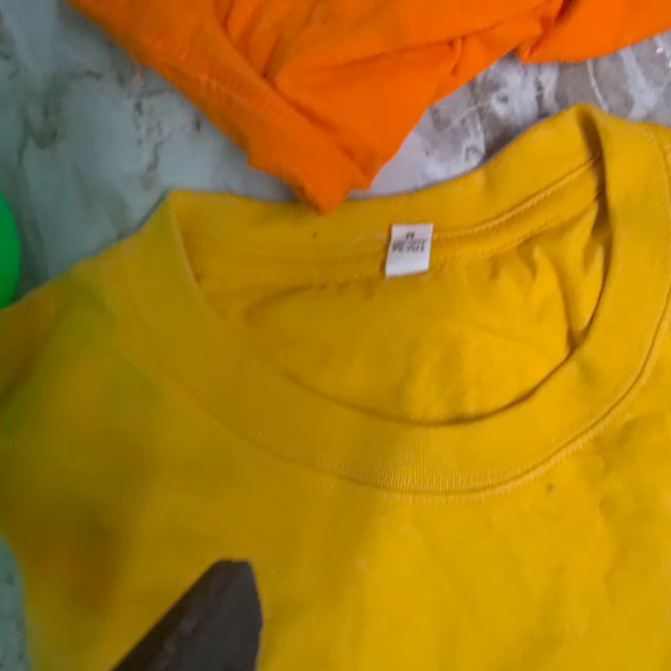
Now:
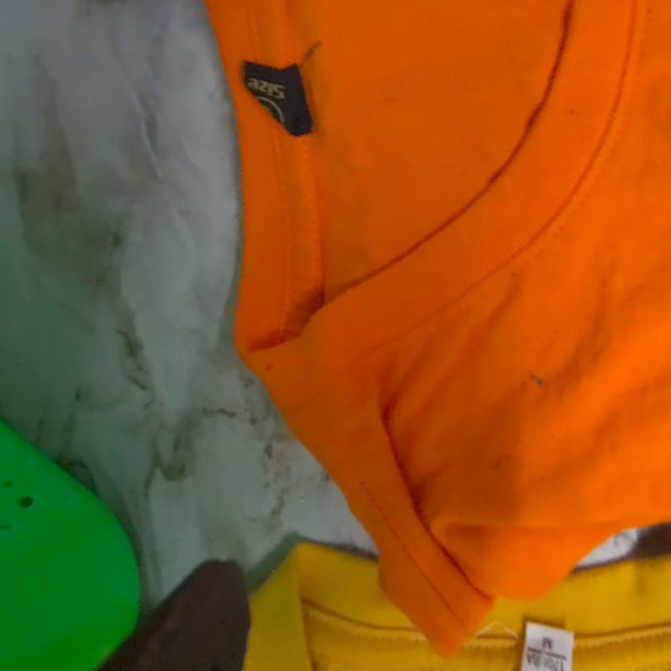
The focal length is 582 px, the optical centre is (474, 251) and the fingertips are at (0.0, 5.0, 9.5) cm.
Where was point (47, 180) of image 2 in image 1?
out of view
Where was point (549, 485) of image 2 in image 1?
[372, 22]
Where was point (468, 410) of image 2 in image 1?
out of view
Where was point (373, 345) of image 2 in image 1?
out of view
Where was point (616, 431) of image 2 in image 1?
out of view
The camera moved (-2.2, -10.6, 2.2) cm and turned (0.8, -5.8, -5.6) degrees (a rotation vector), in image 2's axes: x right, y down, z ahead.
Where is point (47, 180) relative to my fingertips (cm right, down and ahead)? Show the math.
Match in image 1: out of view, so can't triangulate
Depth by eye ≈ 17.2 cm
Right of the camera = (x - centre x) × depth / focal length = (47 - 474) × 17.2 / 582 = -12.6 cm
Down from the camera = (y - centre y) × depth / focal length = (180 - 251) × 17.2 / 582 = -2.1 cm
Offset = (right, down, depth) - fingertips = (-12.6, -2.1, 17.2) - (0.0, 5.0, 9.5) = (-12.6, -7.1, 7.7) cm
Between the fingers? no
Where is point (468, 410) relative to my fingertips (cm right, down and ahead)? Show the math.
Match in image 1: out of view, so can't triangulate
Depth by eye ≈ 15.2 cm
Right of the camera ≈ -0.2 cm
Down from the camera ≈ 3.9 cm
Offset = (right, down, depth) - fingertips = (-0.2, 3.9, 15.2) - (0.0, 5.0, 9.5) = (-0.2, -1.1, 5.7) cm
Between the fingers? no
